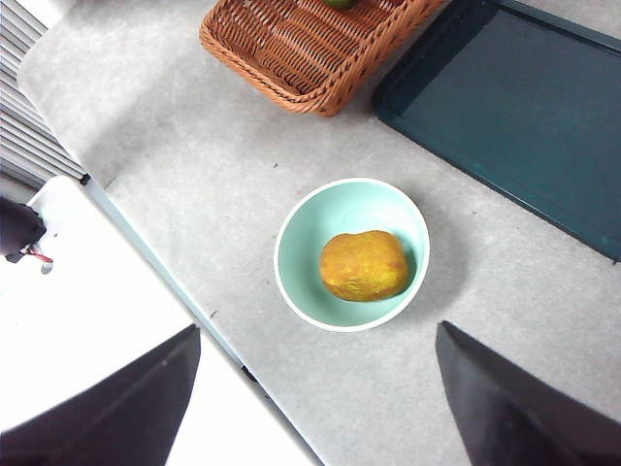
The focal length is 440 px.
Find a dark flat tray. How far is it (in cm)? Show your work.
Location: (514, 107)
Edge pixels: (490, 188), (584, 28)
Apparent size = √((584 − 490)² + (188 − 28)²) = 186 px
Actual size ≈ 16.6 cm
Depth = focal length × actual size ÷ apparent size = 440 × 16.6 ÷ 186 = 39.3 cm
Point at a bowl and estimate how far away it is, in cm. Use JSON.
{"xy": [291, 243], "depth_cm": 34.9}
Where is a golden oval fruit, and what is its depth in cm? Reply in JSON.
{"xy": [364, 265], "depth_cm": 32.9}
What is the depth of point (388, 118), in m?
0.412
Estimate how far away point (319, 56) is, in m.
0.460
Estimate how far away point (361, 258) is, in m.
0.332
